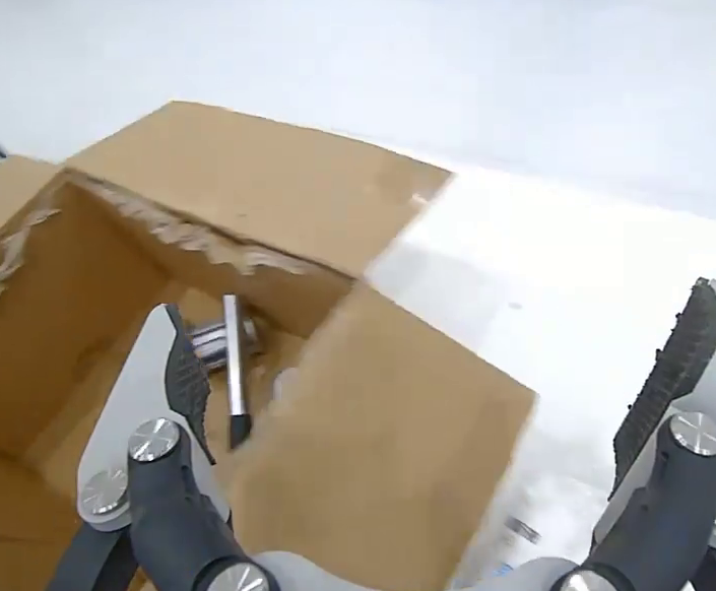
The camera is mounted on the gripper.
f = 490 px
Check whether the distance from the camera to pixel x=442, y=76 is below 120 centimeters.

No

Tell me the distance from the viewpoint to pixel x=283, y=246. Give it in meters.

Roughly 0.306 meters

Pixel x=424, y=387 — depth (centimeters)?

Roughly 25.9 centimeters

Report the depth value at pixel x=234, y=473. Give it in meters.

Roughly 0.246 meters

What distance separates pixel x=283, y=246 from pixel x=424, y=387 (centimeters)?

Roughly 12.1 centimeters

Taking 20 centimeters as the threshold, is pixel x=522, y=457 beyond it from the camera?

Yes

